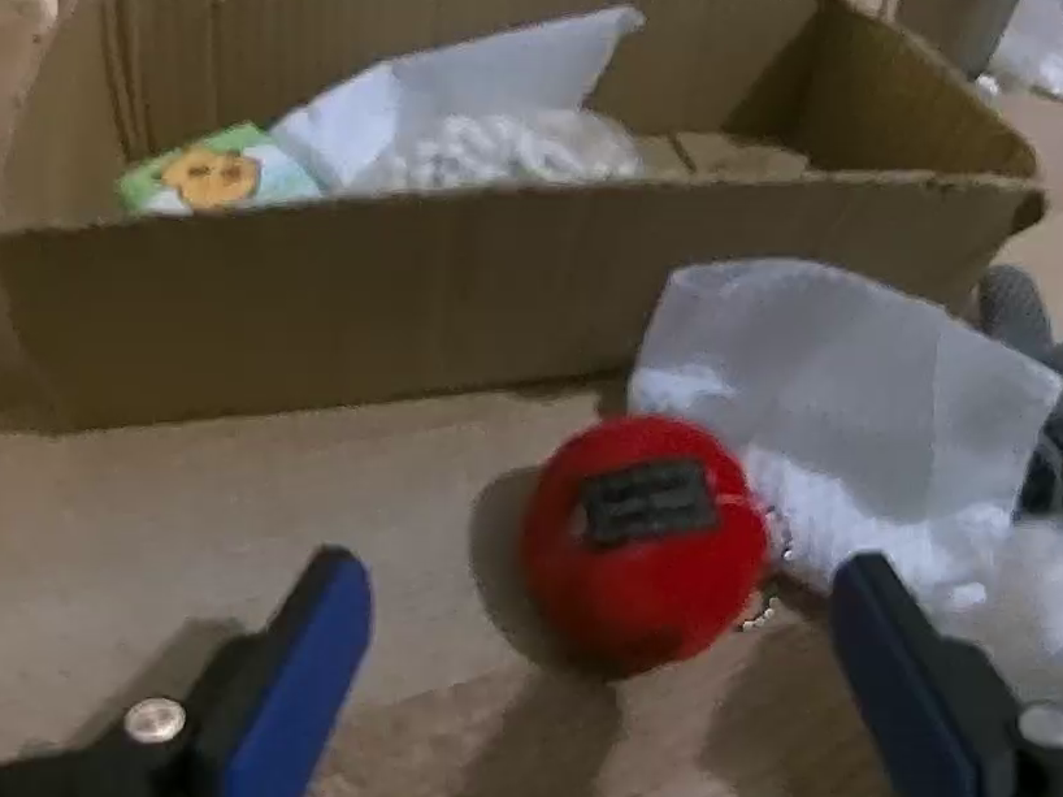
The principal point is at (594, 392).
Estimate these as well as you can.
Question: Where would the red plush ball be in the camera's coordinate system (x right, y down, z forward)? Give x, y, z in inches.
Answer: (0.4, 1.3, 5.6)

